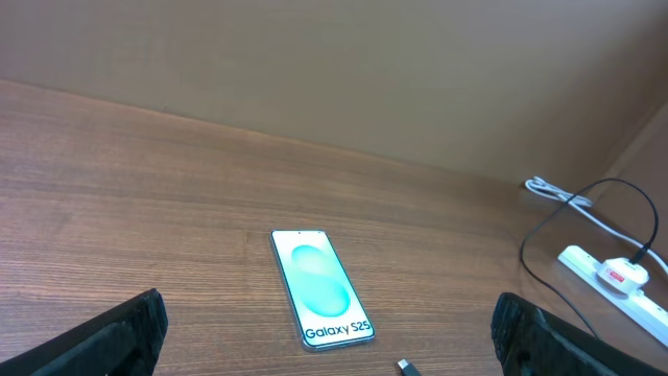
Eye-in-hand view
Q1. I need to know whether the phone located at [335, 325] is less than 14 cm from the hand's fingertips. (yes/no)
A1. No.

